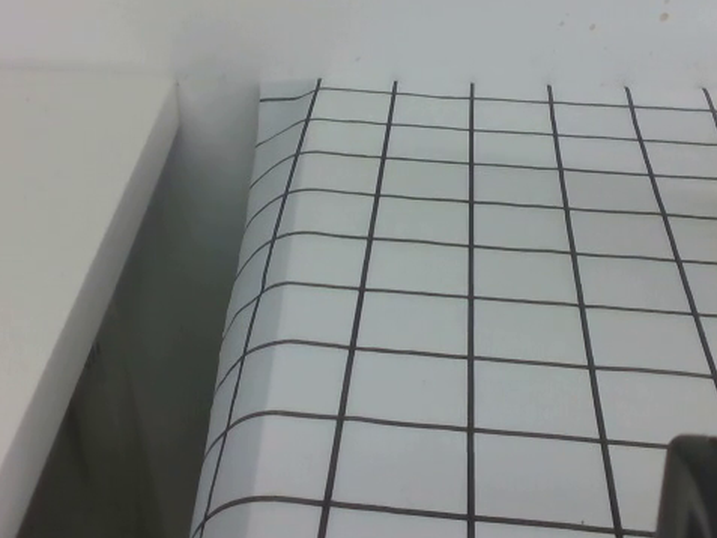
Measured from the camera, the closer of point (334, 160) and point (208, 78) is point (334, 160).
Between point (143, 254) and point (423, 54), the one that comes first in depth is point (423, 54).
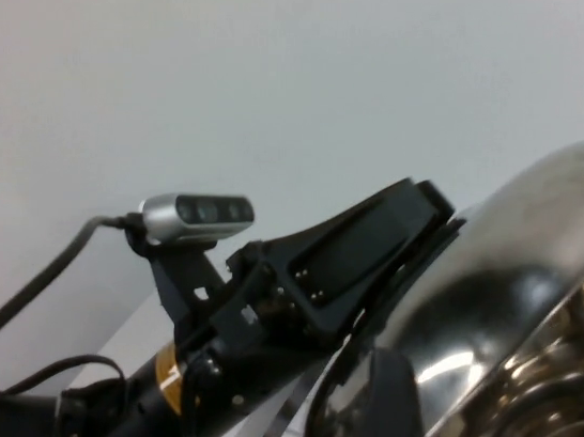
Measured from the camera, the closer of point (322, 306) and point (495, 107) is point (322, 306).
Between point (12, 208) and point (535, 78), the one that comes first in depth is point (535, 78).
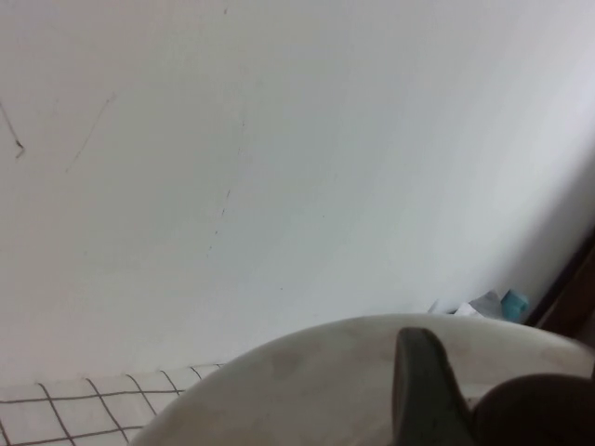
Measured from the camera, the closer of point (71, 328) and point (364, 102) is point (71, 328).
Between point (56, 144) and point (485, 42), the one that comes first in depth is point (56, 144).
